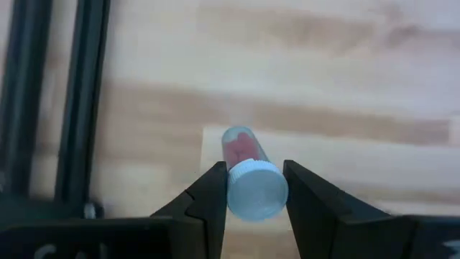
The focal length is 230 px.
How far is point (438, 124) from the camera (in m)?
0.260
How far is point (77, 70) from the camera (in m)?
0.216
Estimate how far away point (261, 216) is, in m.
0.099
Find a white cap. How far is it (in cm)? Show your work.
Position in the image: (257, 183)
Edges: (255, 220), (260, 160)
Size in the image = sqrt((260 - 255)^2 + (220 - 160)^2) = 60 px
Real size: about 2.6 cm
Depth = focal length * real size / size in the image = 230 * 2.6 / 60 = 10.0 cm
